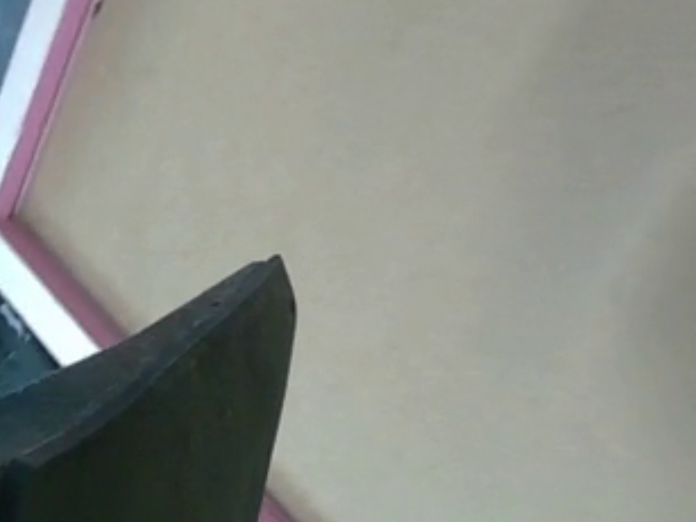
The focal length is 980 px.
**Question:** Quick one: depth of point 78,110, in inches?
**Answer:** ~12.5 inches.

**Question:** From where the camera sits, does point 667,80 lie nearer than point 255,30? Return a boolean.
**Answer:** True

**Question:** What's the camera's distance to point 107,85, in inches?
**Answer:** ~12.1 inches.

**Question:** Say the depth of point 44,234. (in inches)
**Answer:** ~13.1 inches.

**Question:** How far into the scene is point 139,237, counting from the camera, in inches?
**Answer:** ~11.9 inches.

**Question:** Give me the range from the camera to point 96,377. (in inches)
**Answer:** ~4.1 inches.

